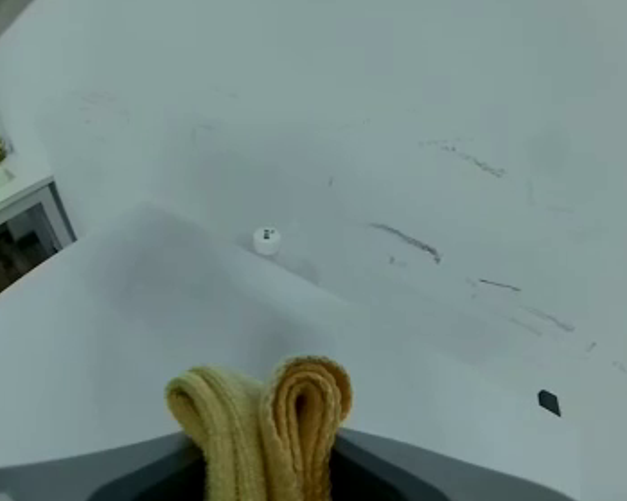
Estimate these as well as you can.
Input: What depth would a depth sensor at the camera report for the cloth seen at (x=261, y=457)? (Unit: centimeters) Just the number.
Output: 7.0
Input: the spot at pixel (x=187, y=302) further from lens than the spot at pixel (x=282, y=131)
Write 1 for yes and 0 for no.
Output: 0
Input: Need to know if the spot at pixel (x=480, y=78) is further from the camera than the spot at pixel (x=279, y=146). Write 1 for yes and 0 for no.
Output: 0
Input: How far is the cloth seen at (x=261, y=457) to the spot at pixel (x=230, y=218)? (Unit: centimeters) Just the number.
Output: 36.3
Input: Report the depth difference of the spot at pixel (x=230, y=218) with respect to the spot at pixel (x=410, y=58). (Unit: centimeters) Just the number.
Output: 18.9
